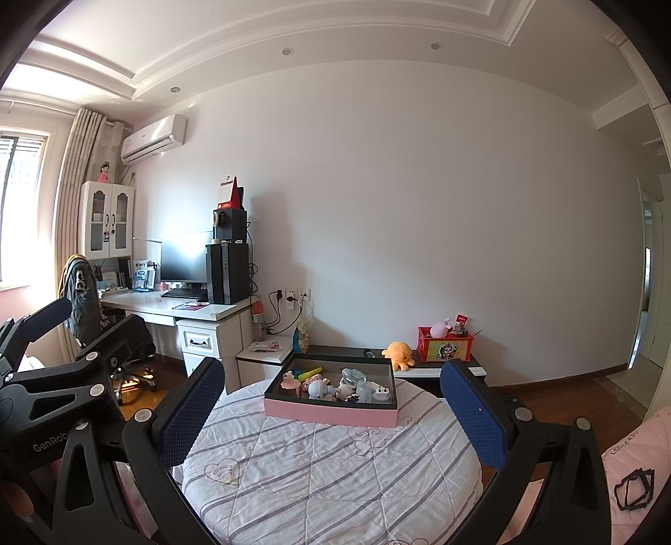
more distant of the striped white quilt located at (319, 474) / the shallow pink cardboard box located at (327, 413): shallow pink cardboard box
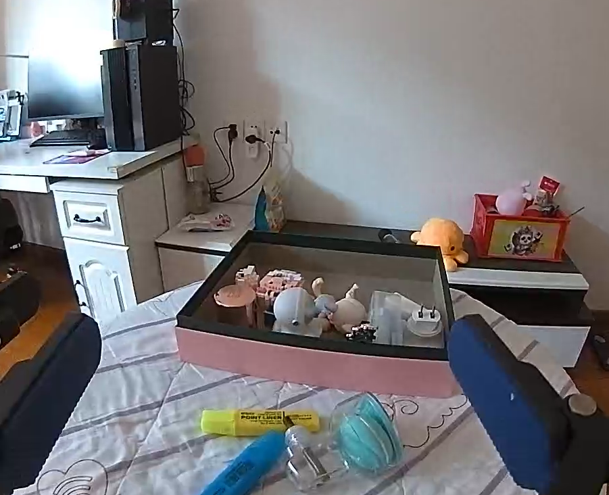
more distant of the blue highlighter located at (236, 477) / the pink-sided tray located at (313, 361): pink-sided tray
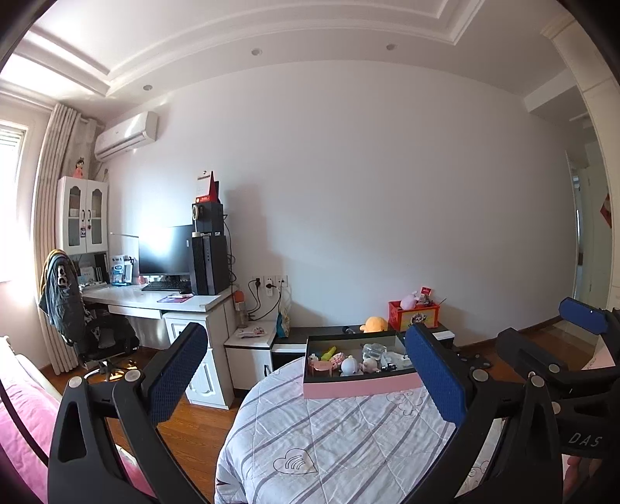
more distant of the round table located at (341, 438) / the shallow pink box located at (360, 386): shallow pink box
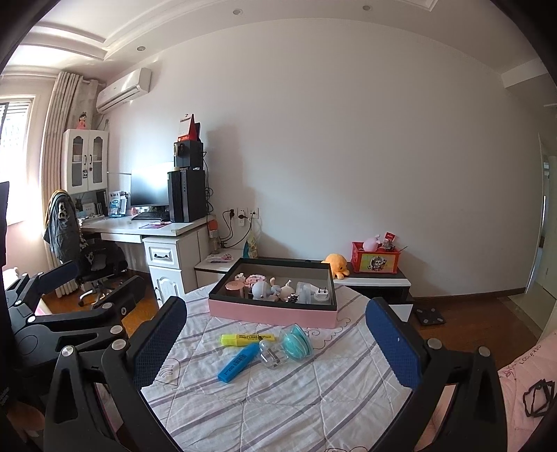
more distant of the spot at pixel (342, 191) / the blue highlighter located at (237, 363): spot at pixel (342, 191)
